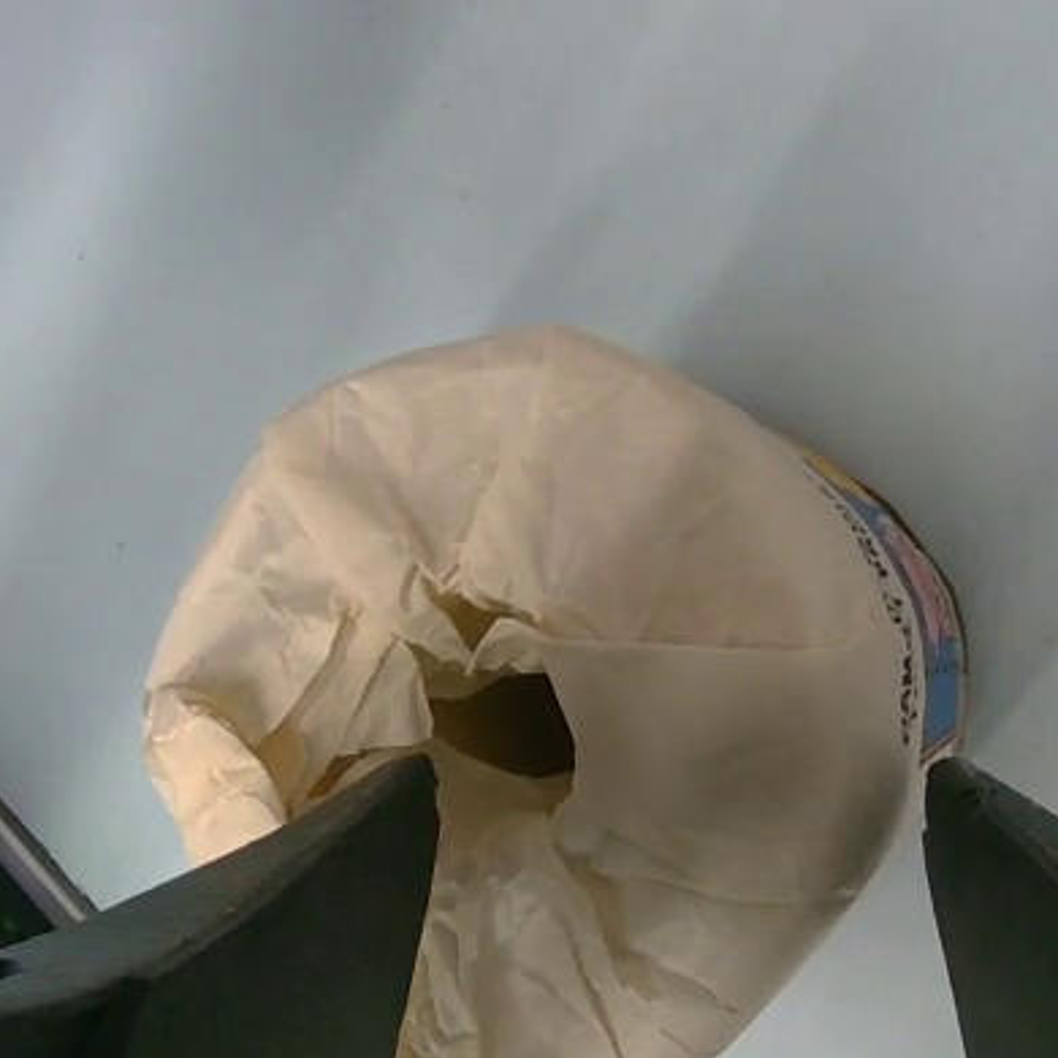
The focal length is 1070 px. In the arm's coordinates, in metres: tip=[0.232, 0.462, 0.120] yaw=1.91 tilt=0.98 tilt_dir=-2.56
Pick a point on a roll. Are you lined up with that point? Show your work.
Roll: at (619, 625)
Going straight down, the gripper lands at: (676, 777)
Error right in the picture ≈ 0.001 m
Error up in the picture ≈ 0.020 m
Picture right, in the arm's axes = (cos(yaw), sin(yaw)) = (cos(1.91), sin(1.91)) = (-0.333, 0.943)
Picture up, in the arm's axes = (-sin(yaw), cos(yaw)) = (-0.943, -0.333)
Move = error right × picture right + error up × picture up = 0.001 × (-0.333, 0.943) + 0.020 × (-0.943, -0.333) = (-0.019, -0.006) m
New position = tip + move = (0.232, 0.462) + (-0.019, -0.006) = (0.213, 0.456) m
Length of the move = √((-0.019)² + (-0.006)²) = 0.01992 m
Lined up (within 0.02 m)? 0.01992 < 0.02, so yes
